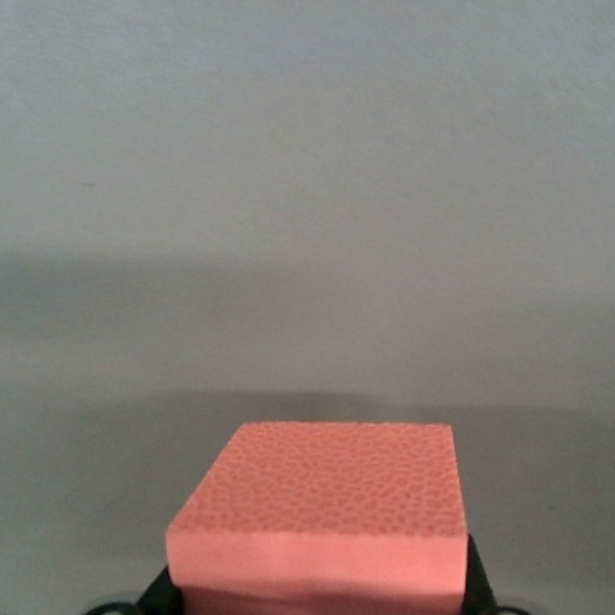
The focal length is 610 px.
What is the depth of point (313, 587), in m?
0.118
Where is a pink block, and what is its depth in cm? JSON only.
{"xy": [318, 543], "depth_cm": 11.6}
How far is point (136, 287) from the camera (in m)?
0.226
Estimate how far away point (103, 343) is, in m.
0.233
